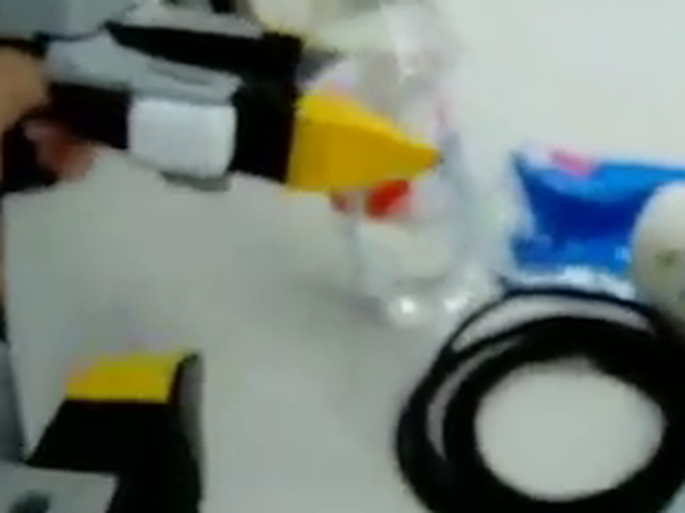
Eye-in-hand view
Given point 635,216 and point 147,344, the farther one from the lens is point 147,344.
Of point 386,423 and point 633,168, the more distant from the viewpoint is point 633,168.
The depth of point 388,243 is 0.23 meters.
In the real scene, point 147,344 and point 386,423 are separated by 0.14 meters, point to point.
Looking at point 473,413 and point 57,190, the one further back is point 57,190.
